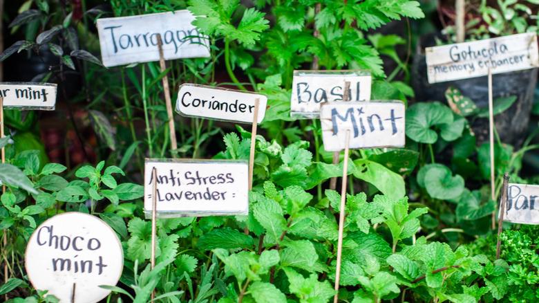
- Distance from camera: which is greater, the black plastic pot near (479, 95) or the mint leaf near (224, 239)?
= black plastic pot
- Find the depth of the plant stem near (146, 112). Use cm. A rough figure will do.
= 91
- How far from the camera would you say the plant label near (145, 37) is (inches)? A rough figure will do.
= 34
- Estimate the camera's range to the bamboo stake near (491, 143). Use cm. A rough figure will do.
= 89
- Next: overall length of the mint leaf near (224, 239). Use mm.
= 51
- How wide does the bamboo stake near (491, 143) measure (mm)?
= 3
